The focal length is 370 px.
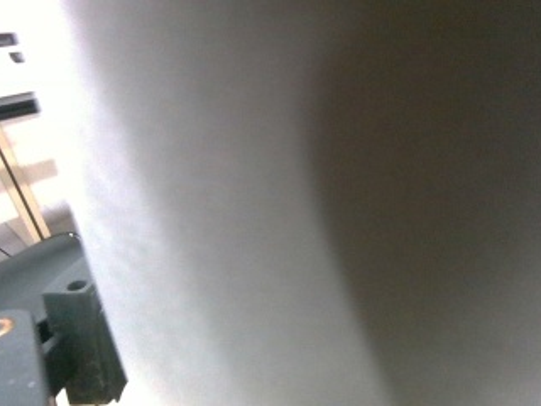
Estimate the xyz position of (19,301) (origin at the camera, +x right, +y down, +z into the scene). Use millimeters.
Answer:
(-520, 206, 787)

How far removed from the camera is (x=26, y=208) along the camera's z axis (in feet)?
4.58

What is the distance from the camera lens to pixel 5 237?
1382mm

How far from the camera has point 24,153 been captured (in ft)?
4.36

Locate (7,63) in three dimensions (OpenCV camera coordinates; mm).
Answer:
(-900, -480, 1303)

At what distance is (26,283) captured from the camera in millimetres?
832

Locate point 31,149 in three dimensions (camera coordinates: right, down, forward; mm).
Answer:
(-847, -189, 1344)

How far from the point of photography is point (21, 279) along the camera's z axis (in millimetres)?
843

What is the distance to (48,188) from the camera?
1.43m

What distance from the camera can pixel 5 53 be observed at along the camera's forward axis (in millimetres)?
1396

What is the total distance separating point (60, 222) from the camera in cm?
150.4

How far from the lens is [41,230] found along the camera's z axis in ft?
4.78
